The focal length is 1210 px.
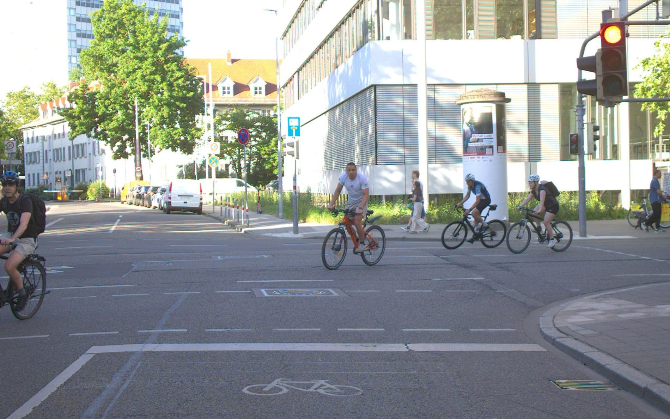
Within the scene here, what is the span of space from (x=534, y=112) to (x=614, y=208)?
23.7 ft

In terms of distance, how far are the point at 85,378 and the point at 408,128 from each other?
38.0m

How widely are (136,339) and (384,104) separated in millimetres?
35952

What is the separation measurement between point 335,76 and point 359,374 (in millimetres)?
54914

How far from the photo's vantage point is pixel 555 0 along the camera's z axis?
4778cm

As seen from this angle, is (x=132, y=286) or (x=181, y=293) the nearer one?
(x=181, y=293)

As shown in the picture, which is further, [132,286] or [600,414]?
[132,286]

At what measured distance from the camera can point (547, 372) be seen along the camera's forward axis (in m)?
10.3

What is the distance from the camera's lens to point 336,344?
1174 centimetres

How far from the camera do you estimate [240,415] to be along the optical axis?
8.12 metres

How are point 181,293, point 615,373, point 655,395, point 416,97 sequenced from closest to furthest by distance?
point 655,395 < point 615,373 < point 181,293 < point 416,97

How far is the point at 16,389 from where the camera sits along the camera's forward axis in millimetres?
9365

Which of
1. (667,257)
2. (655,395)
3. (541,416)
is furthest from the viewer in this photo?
(667,257)

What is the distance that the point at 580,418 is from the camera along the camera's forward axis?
8.26 m

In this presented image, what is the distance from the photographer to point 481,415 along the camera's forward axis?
27.3ft

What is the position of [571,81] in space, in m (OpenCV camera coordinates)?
(9.33, -5.02, 47.69)

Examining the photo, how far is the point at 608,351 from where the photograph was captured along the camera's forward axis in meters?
11.0

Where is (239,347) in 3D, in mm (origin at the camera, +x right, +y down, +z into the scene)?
(-912, 1314, 11539)

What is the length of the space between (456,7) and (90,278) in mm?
34775

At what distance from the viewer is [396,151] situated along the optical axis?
154ft

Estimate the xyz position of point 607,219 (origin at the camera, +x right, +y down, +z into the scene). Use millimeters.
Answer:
(8876, 340, 39389)

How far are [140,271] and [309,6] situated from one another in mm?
58646
